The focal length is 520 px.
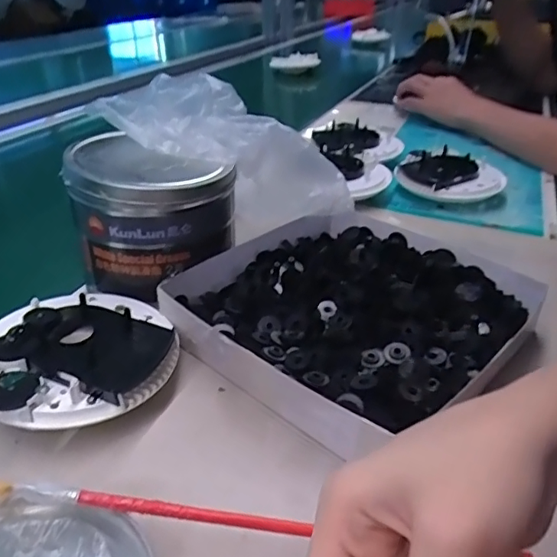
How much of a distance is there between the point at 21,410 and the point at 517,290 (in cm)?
34.6

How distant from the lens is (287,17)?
74.53 inches

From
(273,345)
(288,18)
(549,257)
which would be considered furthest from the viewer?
(288,18)

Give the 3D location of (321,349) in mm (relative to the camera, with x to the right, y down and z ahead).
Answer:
(30, 49, 361)

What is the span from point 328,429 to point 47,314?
194mm

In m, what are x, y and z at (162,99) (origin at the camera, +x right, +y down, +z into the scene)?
(-0.104, -0.161, 0.469)

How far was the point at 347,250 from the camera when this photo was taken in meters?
0.458

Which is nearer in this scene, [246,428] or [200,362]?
[246,428]

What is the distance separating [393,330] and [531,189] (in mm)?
405

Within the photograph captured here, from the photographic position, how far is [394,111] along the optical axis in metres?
0.950

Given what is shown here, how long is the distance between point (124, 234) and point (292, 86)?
3.789ft

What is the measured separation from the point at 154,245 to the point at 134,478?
16.4 cm

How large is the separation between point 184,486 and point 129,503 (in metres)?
0.042

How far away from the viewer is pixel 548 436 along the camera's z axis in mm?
163

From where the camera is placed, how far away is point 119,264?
0.389 meters

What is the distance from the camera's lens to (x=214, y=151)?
41.2 cm

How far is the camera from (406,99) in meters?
0.976

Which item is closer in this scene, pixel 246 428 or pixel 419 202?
pixel 246 428

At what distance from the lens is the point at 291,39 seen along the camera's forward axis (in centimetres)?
200.2

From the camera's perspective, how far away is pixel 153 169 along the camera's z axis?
0.380m

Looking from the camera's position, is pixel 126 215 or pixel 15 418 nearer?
pixel 15 418

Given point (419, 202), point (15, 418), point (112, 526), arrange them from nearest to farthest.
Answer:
1. point (112, 526)
2. point (15, 418)
3. point (419, 202)

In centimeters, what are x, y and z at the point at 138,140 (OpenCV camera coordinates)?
(-11.2, -11.0, 41.9)
